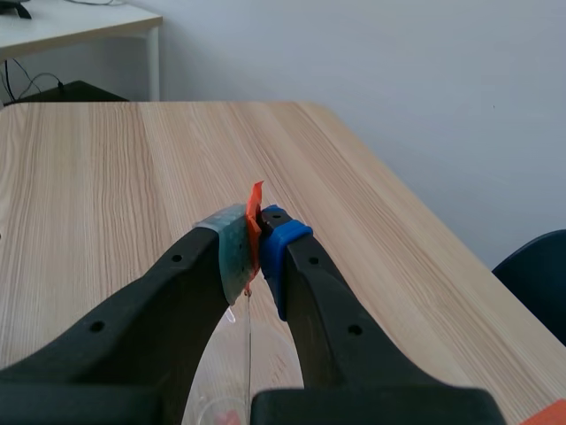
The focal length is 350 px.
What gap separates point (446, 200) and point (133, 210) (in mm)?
882

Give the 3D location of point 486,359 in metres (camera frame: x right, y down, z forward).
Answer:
(0.217, 0.162, 0.373)

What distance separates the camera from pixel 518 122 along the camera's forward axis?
83.0cm

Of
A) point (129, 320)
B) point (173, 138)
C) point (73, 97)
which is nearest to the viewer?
point (129, 320)

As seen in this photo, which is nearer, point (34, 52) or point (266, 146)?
point (266, 146)

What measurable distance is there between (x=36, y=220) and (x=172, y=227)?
15.2cm

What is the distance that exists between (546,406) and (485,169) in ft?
2.329

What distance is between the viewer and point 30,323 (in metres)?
0.308

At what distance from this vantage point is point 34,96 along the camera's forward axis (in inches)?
41.79

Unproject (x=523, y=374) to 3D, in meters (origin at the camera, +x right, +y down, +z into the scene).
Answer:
(0.252, 0.176, 0.366)

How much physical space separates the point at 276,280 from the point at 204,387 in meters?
0.241

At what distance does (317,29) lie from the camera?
0.902m

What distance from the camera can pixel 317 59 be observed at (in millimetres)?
945

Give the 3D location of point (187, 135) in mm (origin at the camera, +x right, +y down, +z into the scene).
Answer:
(-170, -127, 585)

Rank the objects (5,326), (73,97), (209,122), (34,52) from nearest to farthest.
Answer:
(5,326) → (209,122) → (34,52) → (73,97)

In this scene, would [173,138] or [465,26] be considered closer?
[173,138]

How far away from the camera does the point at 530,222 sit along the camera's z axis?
951 millimetres

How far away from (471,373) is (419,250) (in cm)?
17.1

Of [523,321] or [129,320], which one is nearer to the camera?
[129,320]

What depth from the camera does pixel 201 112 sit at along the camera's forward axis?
65.2cm

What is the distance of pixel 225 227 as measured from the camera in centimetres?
10.6

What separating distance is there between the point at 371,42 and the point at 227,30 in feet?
1.386

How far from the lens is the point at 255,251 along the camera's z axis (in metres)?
0.122
